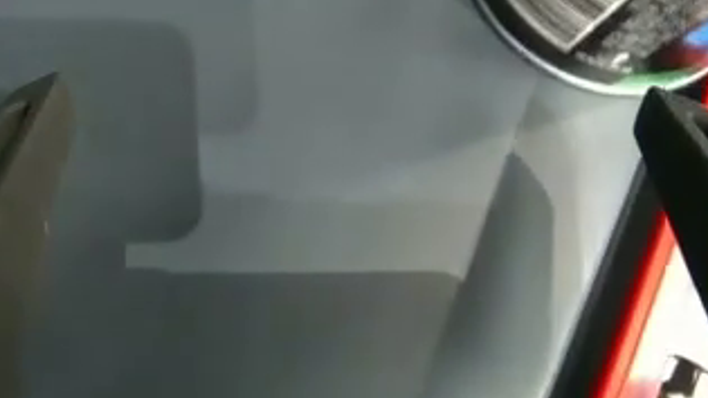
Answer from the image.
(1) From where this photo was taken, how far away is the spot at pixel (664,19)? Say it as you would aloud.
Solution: Five inches
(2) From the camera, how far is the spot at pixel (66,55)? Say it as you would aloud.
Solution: Six inches
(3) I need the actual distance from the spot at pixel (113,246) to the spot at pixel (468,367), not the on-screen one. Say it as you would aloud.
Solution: Three inches
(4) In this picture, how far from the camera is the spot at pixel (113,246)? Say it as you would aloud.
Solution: Six inches
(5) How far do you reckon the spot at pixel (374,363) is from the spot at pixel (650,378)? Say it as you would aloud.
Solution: Two inches
